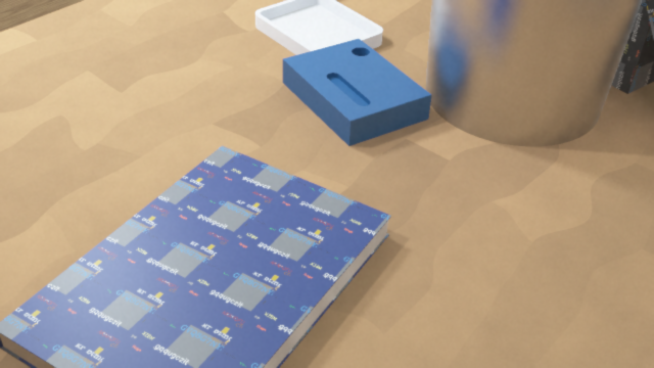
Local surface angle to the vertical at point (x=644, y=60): 1 deg
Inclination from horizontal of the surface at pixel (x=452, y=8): 88 deg
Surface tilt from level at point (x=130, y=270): 0 deg
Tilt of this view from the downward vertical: 51 deg
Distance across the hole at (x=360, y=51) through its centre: 1.9cm
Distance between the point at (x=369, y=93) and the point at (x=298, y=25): 20.3cm
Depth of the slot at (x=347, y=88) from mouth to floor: 0.5cm
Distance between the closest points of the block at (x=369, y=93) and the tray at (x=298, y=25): 0.7cm
